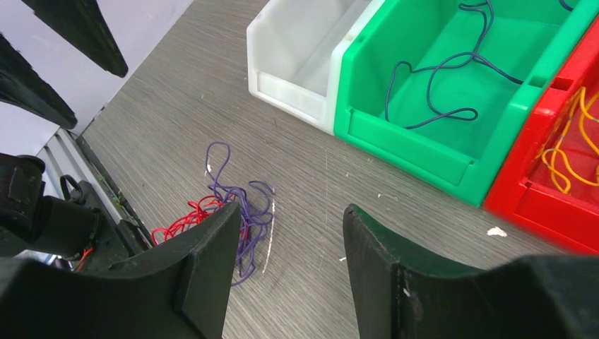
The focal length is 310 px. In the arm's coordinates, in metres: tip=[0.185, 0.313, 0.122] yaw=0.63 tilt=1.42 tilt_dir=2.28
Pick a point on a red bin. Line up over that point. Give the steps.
Red bin: at (537, 201)
Spot straight below the gripper: (354, 261)
Error right in the image ≈ 0.114 m
Error up in the image ≈ 0.009 m
Image right, in the arm's axes = (cos(yaw), sin(yaw)) = (cos(0.63), sin(0.63)) = (0.808, 0.589)
Image up, in the arm's axes = (-sin(yaw), cos(yaw)) = (-0.589, 0.808)
Move = error right × image right + error up × image up = 0.114 × (0.808, 0.589) + 0.009 × (-0.589, 0.808) = (0.087, 0.074) m
Target = tip + move = (0.185, 0.313) + (0.087, 0.074) = (0.272, 0.387) m
Distance to move = √(0.087² + 0.074²) = 0.114 m
Already lined up (within 0.02 m)? 0.114 ≥ 0.02, so no
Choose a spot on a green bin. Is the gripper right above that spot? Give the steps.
Green bin: at (424, 145)
Spot straight below the gripper: (354, 261)
Error right in the image ≈ 0.067 m
Error up in the image ≈ 0.058 m
Image right, in the arm's axes = (cos(yaw), sin(yaw)) = (cos(0.63), sin(0.63)) = (0.808, 0.589)
Image up, in the arm's axes = (-sin(yaw), cos(yaw)) = (-0.589, 0.808)
Move = error right × image right + error up × image up = 0.067 × (0.808, 0.589) + 0.058 × (-0.589, 0.808) = (0.020, 0.086) m
Target = tip + move = (0.185, 0.313) + (0.020, 0.086) = (0.205, 0.399) m
Distance to move = √(0.020² + 0.086²) = 0.088 m
Lined up (within 0.02 m)? 0.088 ≥ 0.02, so no
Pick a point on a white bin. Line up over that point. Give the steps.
White bin: at (297, 92)
Spot straight below the gripper: (354, 261)
Error right in the image ≈ -0.024 m
Error up in the image ≈ 0.141 m
Image right, in the arm's axes = (cos(yaw), sin(yaw)) = (cos(0.63), sin(0.63)) = (0.808, 0.589)
Image up, in the arm's axes = (-sin(yaw), cos(yaw)) = (-0.589, 0.808)
Move = error right × image right + error up × image up = -0.024 × (0.808, 0.589) + 0.141 × (-0.589, 0.808) = (-0.102, 0.100) m
Target = tip + move = (0.185, 0.313) + (-0.102, 0.100) = (0.083, 0.413) m
Distance to move = √((-0.102)² + 0.100²) = 0.143 m
Already lined up (within 0.02 m)? 0.143 ≥ 0.02, so no
